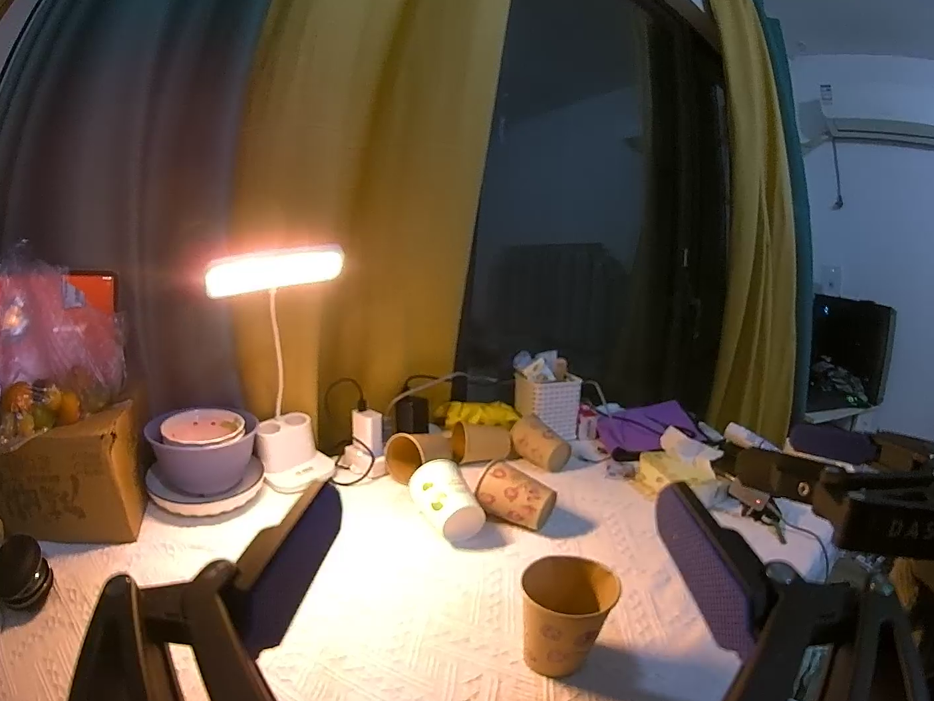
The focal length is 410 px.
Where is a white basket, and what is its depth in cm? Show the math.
Location: (555, 402)
Edges: (515, 403), (578, 407)
Span in pixels = sqrt((578 - 515)**2 + (407 - 403)**2) = 63 px
True span ~ 11.7 cm
Depth = focal length * true span / span in pixels = 410 * 11.7 / 63 = 76.1 cm
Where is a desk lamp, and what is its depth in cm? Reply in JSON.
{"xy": [293, 462], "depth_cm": 52.0}
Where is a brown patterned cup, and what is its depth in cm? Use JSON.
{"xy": [570, 594], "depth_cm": 28.7}
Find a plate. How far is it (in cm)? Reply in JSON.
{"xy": [182, 504], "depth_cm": 35.1}
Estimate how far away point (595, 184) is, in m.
1.153
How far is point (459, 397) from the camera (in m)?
0.752
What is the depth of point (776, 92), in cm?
95.1
